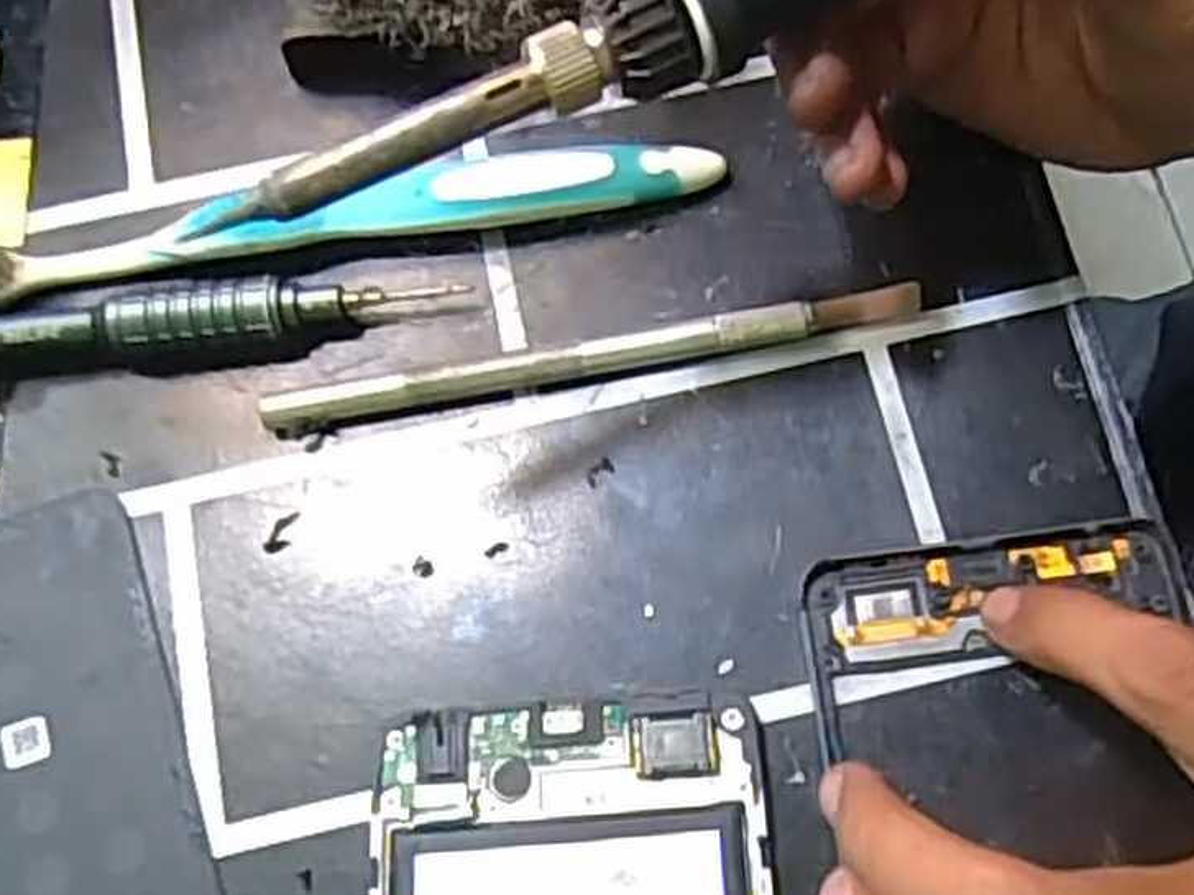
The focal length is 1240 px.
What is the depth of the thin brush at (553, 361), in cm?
26.3
